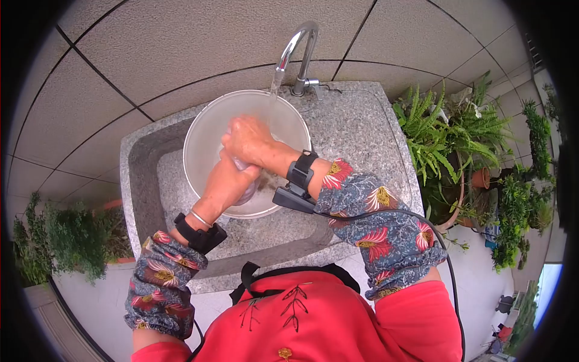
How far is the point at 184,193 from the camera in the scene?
64.4cm

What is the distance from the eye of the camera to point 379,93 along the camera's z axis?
56.2 cm

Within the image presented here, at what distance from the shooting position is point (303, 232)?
674mm

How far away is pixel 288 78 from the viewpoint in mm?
494

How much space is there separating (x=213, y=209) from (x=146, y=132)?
1.436ft

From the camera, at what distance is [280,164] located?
27.3cm

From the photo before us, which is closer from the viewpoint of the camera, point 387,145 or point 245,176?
point 245,176

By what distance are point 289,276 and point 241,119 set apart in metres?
0.31

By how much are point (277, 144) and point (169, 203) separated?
581 mm

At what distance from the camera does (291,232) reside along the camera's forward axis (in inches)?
26.42

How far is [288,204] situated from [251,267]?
173mm

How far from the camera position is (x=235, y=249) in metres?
0.64

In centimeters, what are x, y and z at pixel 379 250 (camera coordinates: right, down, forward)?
(10.1, 7.0, 18.2)

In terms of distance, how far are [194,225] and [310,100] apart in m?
0.47

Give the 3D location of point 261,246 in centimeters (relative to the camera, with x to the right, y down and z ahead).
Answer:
(-10.1, 21.4, 65.6)

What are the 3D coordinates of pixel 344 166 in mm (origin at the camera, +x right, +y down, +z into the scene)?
(77, -30, 249)

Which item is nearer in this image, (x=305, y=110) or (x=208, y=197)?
(x=208, y=197)

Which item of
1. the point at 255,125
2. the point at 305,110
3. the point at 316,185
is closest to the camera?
the point at 316,185

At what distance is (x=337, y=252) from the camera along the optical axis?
480 mm

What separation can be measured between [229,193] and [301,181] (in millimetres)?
117

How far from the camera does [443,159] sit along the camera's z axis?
0.49 meters

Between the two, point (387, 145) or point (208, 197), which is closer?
point (208, 197)

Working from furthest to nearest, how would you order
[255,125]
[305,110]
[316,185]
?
[305,110] > [255,125] > [316,185]
